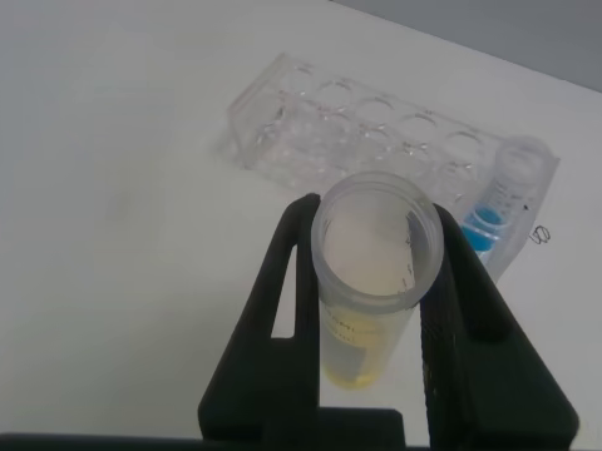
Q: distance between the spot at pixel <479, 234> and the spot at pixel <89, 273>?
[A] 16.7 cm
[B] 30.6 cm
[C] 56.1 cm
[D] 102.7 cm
B
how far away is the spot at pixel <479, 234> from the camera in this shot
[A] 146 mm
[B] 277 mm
B
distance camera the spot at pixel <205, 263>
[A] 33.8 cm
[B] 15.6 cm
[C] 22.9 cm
A
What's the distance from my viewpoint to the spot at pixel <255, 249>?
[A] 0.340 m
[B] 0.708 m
A
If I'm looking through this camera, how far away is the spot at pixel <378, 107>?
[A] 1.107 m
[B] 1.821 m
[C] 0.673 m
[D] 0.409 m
D
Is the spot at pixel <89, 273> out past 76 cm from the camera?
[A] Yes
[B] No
B
